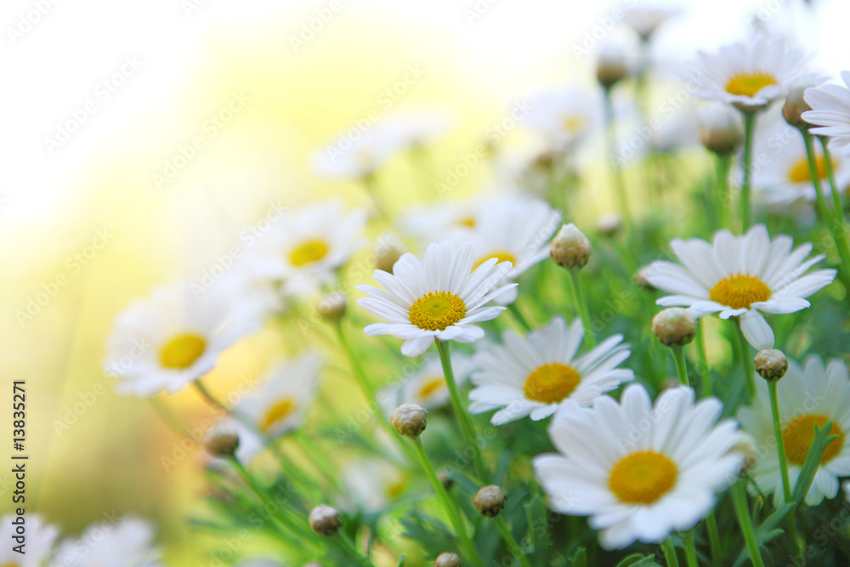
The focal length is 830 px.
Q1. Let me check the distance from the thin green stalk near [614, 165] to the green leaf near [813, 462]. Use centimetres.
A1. 12.2 centimetres

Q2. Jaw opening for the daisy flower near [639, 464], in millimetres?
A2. 36 millimetres

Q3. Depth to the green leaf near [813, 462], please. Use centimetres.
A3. 16.2 centimetres

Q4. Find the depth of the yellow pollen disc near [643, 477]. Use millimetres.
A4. 148 millimetres

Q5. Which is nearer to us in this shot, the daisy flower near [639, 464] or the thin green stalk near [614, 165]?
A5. the daisy flower

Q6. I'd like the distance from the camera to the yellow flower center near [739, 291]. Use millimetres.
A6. 175 millimetres

